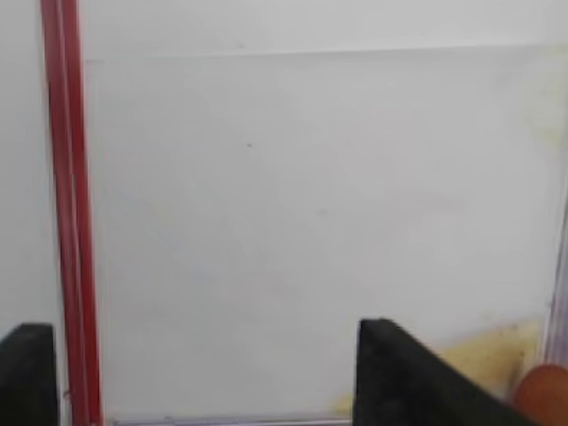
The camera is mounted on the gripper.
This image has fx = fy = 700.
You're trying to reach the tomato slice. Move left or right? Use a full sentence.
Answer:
The side of the gripper that the tomato slice is on is the right.
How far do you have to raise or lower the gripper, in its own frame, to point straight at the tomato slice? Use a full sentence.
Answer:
Looking through the wrist camera, the vertical separation between the gripper's forward line and the tomato slice is 6.7cm down.
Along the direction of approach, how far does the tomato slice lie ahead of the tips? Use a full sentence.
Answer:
Depth-wise, along the approach, the tomato slice lies in front of the fingers by 8.4cm.
